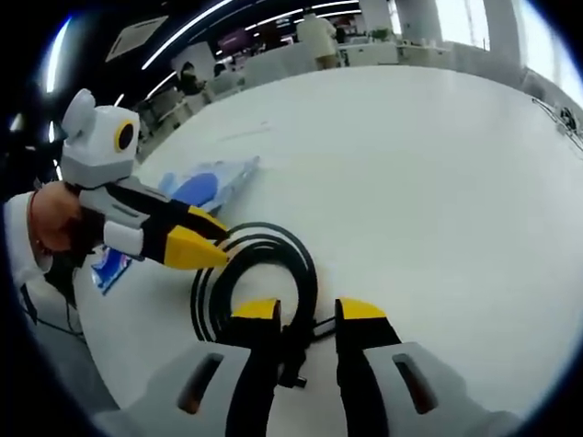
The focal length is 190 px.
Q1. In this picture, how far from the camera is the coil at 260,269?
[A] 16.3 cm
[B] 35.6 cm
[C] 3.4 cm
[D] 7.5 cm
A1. A

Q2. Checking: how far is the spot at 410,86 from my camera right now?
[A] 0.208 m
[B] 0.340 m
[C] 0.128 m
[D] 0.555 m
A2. B

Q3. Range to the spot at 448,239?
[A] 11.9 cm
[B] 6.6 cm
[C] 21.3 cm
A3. A

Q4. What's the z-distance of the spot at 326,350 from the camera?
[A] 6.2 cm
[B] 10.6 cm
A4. B

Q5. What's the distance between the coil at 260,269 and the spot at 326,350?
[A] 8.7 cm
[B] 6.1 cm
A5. A

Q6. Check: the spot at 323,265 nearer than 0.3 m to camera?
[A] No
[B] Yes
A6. B

